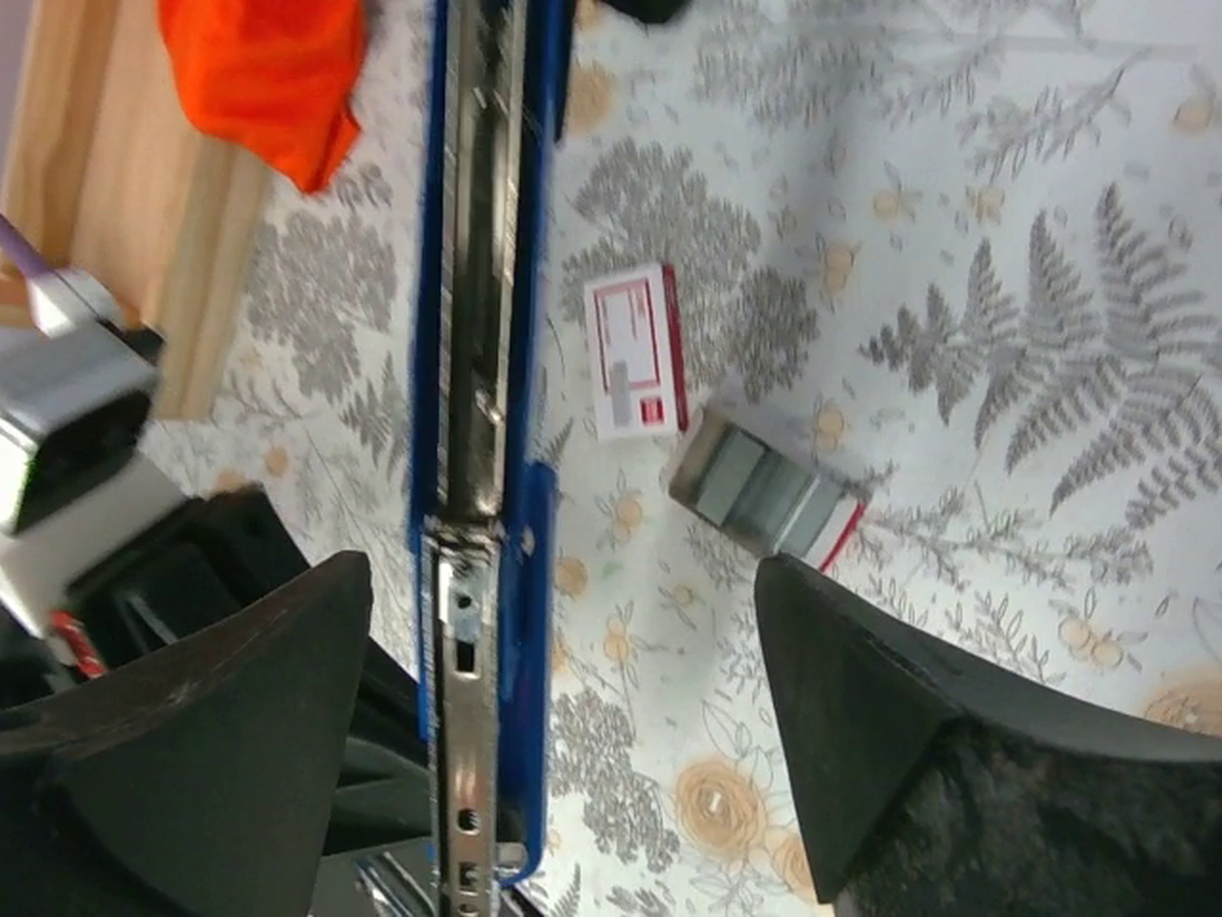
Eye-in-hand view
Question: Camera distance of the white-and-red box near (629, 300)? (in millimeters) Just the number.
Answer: 339

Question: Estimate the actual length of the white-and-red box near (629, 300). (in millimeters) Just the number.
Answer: 67

